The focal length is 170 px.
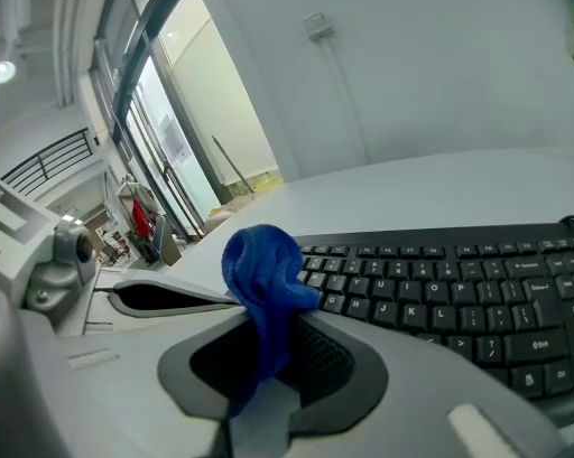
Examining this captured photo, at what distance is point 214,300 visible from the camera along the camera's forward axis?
0.12 m

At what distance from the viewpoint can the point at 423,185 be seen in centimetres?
26.3

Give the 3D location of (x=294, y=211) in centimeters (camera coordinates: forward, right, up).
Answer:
(38.6, 1.7, 4.1)

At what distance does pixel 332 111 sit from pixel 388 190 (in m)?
0.42

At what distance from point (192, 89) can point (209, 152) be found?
584 mm

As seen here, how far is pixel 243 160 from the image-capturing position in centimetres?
125.3

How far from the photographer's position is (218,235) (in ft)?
1.41

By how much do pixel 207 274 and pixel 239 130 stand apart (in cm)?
117.3

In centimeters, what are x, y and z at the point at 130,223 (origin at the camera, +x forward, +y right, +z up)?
(215.1, -255.3, 7.2)

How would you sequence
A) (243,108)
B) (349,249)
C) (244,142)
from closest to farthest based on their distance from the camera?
1. (349,249)
2. (243,108)
3. (244,142)

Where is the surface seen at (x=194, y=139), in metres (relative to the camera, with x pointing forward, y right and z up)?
(1.292, -0.830, 0.811)

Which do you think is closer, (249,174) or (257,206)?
(257,206)

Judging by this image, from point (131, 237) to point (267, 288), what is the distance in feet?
13.93

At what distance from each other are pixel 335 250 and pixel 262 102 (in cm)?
70.3

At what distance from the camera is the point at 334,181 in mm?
454

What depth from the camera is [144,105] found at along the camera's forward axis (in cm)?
138.5

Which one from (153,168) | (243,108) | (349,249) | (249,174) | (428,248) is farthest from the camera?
(153,168)

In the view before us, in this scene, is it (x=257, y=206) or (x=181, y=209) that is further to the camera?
(x=181, y=209)

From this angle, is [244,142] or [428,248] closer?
[428,248]

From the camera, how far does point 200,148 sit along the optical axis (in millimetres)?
1340

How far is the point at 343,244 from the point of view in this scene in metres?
0.18

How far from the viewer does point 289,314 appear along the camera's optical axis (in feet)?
0.33

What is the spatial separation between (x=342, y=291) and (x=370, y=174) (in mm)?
379
